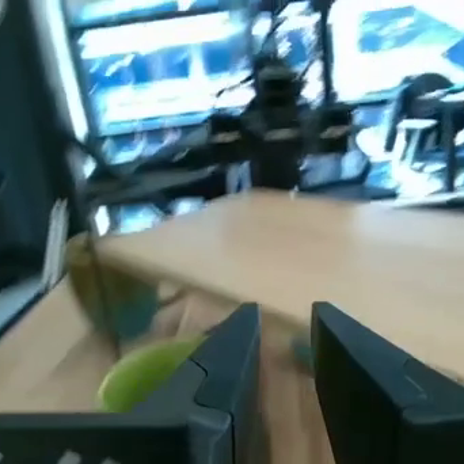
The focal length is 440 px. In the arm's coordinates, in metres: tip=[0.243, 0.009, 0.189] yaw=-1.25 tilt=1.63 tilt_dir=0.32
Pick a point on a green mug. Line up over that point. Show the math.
Green mug: pixel (145, 368)
Spot straight below the gripper: below the image
Gap right in the image ≈ -0.090 m
Gap up in the image ≈ 0.150 m
Image right, in the arm's axes = (cos(yaw), sin(yaw)) = (cos(-1.25), sin(-1.25)) = (0.315, -0.949)
Image up, in the arm's axes = (-sin(yaw), cos(yaw)) = (0.949, 0.315)
Move = gap right × image right + gap up × image up = -0.090 × (0.315, -0.949) + 0.150 × (0.949, 0.315) = (0.114, 0.133) m
Target = tip + move = (0.243, 0.009) + (0.114, 0.133) = (0.357, 0.142) m
Length of the move = √(0.114² + 0.133²) = 0.175 m
Lined up already (within 0.02 m)? 0.175 ≥ 0.02, so no
